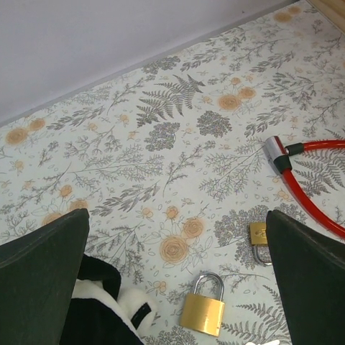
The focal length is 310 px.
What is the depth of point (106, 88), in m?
0.60
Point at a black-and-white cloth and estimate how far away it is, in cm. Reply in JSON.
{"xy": [108, 303], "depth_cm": 33.8}
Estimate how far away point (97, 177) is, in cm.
49.3
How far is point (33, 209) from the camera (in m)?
0.47
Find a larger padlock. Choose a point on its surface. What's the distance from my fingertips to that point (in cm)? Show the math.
Where the fingertips would meet: at (177, 214), depth ≈ 14.9 cm
Larger padlock: at (202, 308), depth ≈ 36.7 cm
Ahead = object depth - fingertip depth = 36.7 - 14.9 = 21.8 cm
Right of the fingertips ≈ 2.6 cm
Down from the fingertips ≈ 14.0 cm
Straight-line distance = sqrt(ahead^2 + right^2 + down^2) = sqrt(21.8^2 + 2.6^2 + 14.0^2) = 26.0 cm
